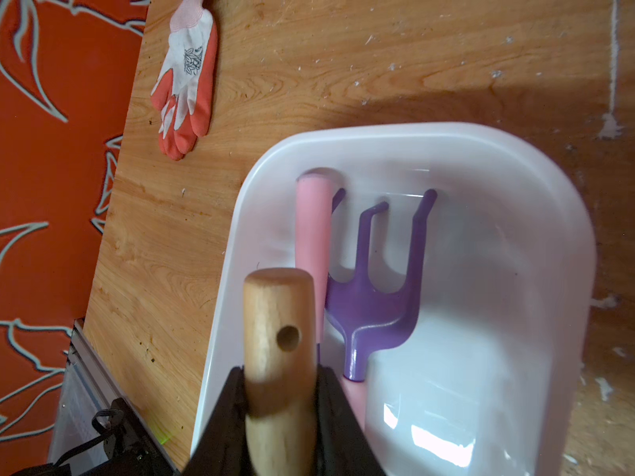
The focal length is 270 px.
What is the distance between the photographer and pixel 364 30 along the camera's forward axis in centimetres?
21.1

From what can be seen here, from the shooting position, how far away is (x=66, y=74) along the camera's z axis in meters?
0.375

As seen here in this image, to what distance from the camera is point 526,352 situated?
5.82 inches

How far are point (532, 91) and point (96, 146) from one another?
579 mm

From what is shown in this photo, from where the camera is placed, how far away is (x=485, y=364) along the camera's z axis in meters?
0.155

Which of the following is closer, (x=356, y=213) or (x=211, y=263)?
(x=356, y=213)

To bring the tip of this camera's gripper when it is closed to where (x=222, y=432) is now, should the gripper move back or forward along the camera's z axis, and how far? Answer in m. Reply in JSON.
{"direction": "back", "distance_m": 0.029}

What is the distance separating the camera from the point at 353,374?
0.168m

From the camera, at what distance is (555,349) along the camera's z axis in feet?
0.306

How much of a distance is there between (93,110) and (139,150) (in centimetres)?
13.9

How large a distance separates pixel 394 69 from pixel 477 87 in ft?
0.184

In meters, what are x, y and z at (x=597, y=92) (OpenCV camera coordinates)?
(0.136, -0.067, 0.145)

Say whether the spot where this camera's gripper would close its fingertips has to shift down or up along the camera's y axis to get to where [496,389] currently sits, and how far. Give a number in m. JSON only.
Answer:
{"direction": "down", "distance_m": 0.025}

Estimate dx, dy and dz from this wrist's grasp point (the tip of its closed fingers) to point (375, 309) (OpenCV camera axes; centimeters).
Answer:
(4.4, -0.9, 7.0)

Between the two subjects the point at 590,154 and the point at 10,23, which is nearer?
the point at 590,154

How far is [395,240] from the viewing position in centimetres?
18.3

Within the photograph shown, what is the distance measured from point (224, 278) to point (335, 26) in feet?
0.698

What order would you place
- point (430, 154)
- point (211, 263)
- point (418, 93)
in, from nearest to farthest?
point (430, 154) < point (418, 93) < point (211, 263)

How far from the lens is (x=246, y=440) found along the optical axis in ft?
0.242

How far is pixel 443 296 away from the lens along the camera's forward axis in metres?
0.167

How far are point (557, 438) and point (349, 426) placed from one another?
0.224ft

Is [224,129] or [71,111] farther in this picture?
[71,111]

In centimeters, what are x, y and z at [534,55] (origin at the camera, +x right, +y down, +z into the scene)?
(11.8, -9.4, 15.8)

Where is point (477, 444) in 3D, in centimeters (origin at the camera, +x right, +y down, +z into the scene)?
(8.4, 10.2, 15.3)

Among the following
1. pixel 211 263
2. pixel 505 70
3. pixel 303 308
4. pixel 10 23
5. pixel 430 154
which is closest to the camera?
pixel 303 308

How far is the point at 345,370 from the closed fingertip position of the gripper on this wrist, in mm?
86

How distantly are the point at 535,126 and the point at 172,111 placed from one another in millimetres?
336
